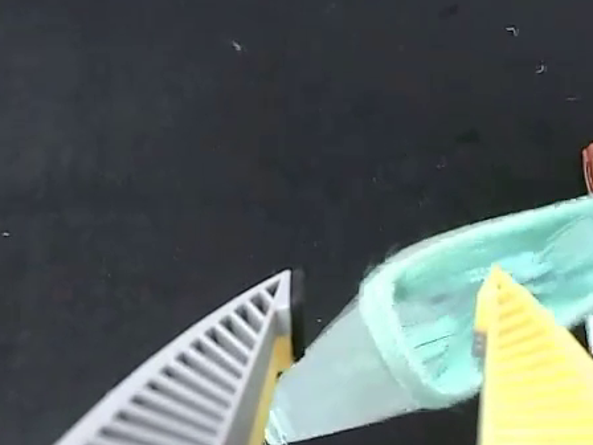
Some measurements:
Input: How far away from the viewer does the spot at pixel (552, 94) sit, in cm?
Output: 38.1 cm
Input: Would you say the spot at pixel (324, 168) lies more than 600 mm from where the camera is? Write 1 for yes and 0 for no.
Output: 0
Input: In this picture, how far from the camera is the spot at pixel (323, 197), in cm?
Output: 34.6 cm
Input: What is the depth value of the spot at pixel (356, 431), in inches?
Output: 12.3 in
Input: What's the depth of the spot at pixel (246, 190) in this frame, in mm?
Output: 343 mm
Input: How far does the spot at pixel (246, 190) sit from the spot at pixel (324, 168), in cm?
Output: 4.7 cm
